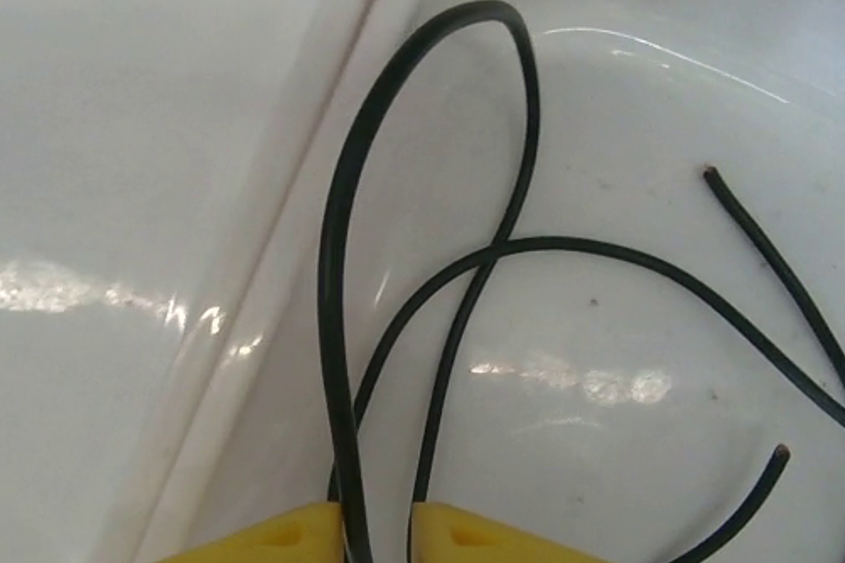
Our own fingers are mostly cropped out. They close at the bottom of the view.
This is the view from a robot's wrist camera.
<question>How far in the gripper's pointing direction does the white tray at (88, 68) lie beyond the fingertips?</question>
<answer>8.7cm</answer>
<question>To point the jaws dead-on at the white tray at (88, 68), how much should they move horizontally and vertically in the gripper's own frame?</question>
<answer>6.5cm to the left; 5.2cm up</answer>
